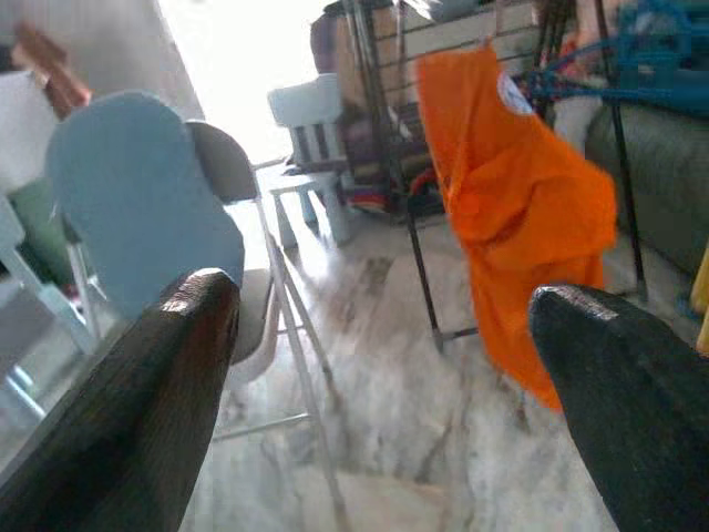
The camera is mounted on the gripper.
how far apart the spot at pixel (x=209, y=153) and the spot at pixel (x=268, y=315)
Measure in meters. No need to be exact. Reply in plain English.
Just about 0.35 metres.
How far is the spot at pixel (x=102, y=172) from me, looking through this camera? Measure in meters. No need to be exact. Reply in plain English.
The depth is 0.86 metres.
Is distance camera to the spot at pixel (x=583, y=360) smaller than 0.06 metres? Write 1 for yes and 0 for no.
0
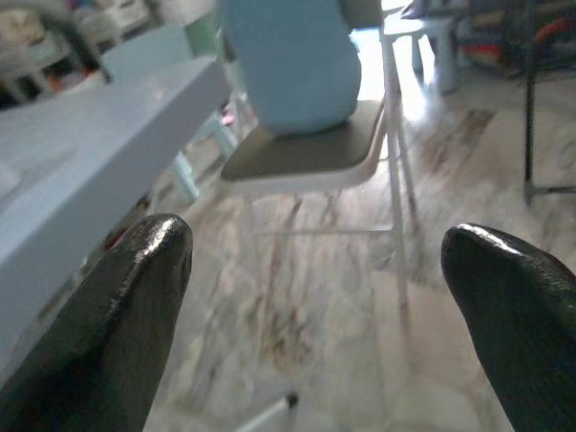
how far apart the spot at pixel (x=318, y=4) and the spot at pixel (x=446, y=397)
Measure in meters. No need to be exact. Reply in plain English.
Just about 0.87 metres.
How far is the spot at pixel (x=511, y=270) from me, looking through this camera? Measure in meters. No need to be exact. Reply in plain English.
The depth is 0.08 metres.
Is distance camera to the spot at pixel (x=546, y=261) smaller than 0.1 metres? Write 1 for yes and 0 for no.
1
